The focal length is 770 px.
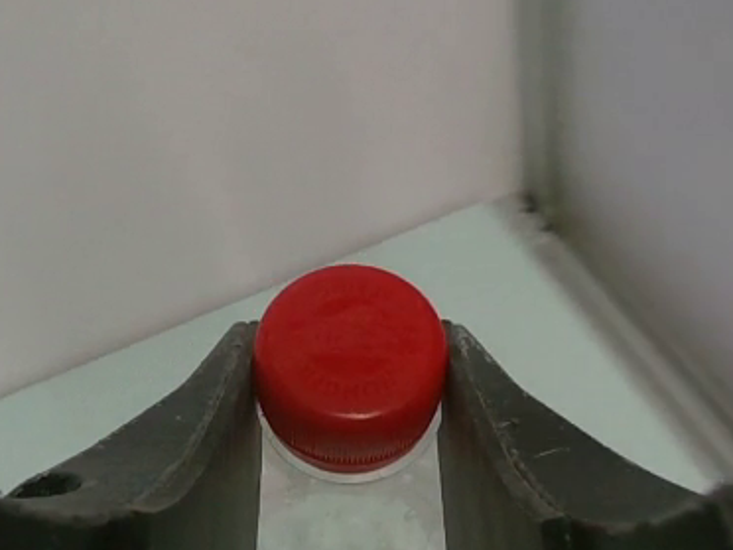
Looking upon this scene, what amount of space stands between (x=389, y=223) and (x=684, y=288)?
265 millimetres

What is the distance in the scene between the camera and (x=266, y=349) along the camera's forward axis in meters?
0.130

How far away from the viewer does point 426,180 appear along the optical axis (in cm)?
70.5

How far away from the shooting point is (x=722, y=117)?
0.475m

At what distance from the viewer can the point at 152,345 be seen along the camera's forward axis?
682 mm

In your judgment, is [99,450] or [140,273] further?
[140,273]

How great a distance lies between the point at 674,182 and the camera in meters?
0.555

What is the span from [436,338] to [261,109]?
0.489 metres

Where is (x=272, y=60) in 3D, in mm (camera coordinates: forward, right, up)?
(569, -70, 160)

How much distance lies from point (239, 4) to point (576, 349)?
36.0cm

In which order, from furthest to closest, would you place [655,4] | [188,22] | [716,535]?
1. [188,22]
2. [655,4]
3. [716,535]

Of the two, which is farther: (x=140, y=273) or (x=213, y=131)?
(x=140, y=273)

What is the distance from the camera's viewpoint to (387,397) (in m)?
0.124

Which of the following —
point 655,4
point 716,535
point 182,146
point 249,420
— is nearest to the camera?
point 716,535

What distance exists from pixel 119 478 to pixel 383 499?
98mm

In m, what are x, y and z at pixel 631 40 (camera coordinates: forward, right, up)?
(0.532, 0.184, 0.163)

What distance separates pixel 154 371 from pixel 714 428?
0.446 meters

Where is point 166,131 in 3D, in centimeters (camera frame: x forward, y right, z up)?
(57.5, -15.0, 10.8)

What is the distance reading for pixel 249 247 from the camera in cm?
67.9

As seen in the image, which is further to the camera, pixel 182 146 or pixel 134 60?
pixel 182 146

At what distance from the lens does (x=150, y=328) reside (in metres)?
0.698

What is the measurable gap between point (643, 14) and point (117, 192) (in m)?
0.402

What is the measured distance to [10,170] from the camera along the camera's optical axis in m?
0.549
